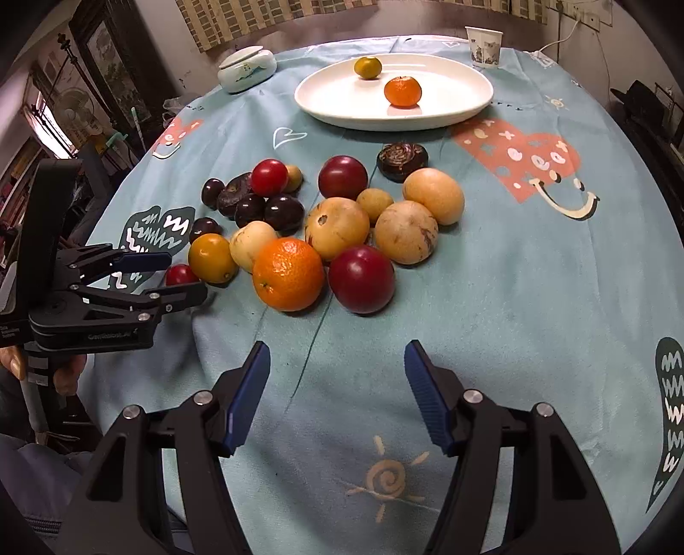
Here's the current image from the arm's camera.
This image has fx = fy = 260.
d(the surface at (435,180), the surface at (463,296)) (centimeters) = 7.6
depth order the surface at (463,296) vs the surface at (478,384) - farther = surface at (463,296)
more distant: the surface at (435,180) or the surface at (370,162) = surface at (370,162)
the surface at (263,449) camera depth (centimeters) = 13.1
